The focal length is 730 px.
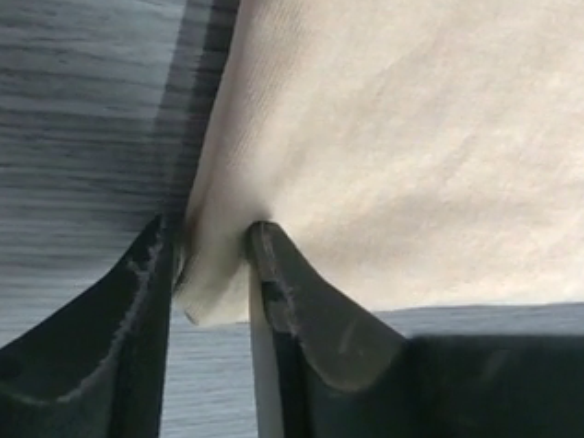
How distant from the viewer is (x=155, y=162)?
0.143m

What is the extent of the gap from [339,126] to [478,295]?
0.071 m

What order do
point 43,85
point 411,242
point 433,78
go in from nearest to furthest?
point 43,85 < point 433,78 < point 411,242

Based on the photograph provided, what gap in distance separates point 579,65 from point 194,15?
92 mm

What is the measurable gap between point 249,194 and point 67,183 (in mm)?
36

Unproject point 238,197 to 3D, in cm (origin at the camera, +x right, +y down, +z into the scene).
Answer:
(-1.1, -0.4, 14.5)

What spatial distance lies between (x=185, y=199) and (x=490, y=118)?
7.1cm

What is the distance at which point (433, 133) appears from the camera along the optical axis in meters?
0.159

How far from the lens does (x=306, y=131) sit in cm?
14.4

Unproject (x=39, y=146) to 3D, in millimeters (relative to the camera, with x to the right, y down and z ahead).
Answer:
(-46, -13, 128)

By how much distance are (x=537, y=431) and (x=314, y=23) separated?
10.8cm

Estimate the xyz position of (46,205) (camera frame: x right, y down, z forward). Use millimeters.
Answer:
(-47, -3, 135)

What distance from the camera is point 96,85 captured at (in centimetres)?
12.8

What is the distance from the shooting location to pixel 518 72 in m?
0.161

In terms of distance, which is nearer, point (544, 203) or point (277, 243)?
point (277, 243)

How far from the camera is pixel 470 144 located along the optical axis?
0.165 m

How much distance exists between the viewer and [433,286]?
0.185m

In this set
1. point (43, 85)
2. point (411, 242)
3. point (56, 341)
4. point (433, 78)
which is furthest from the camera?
point (411, 242)

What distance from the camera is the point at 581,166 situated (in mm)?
186

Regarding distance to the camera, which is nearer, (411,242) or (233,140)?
(233,140)

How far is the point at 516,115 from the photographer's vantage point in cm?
16.7

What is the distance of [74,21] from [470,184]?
0.098 m

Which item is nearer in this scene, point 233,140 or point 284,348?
point 284,348
